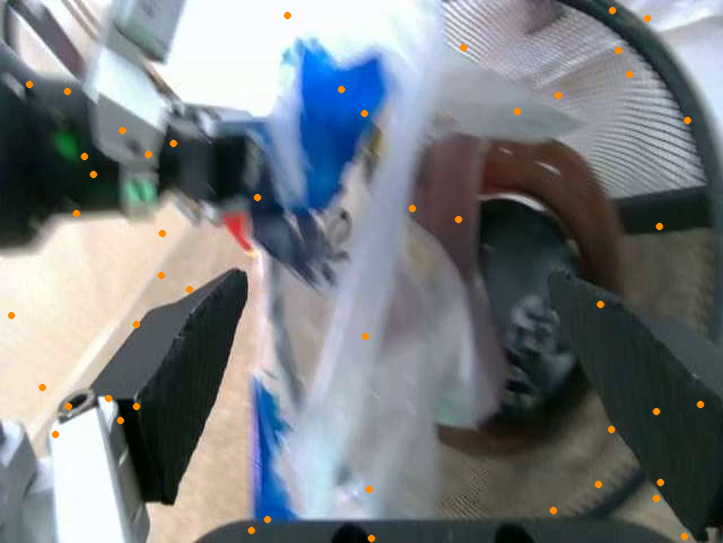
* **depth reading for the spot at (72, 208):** 16.2 cm
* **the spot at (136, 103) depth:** 16.1 cm
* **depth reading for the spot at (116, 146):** 15.9 cm
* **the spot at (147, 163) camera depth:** 16.8 cm
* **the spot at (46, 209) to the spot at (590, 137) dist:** 53.4 cm
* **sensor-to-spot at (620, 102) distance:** 41.9 cm
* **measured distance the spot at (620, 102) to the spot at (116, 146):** 49.6 cm
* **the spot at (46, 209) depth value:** 15.5 cm
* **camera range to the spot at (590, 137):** 45.9 cm
